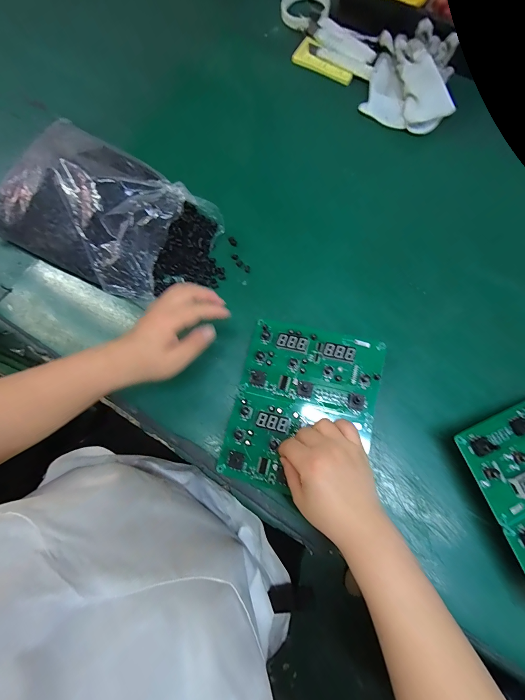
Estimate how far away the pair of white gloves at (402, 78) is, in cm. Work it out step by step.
Edges: (421, 22), (421, 135)
True size ≈ 18.4 cm
Size in the image = 135 − 22 = 113 px
Focal length ≈ 300 px
Distance = focal length × true size / size in the image = 300 × 18.4 / 113 = 48.8 cm
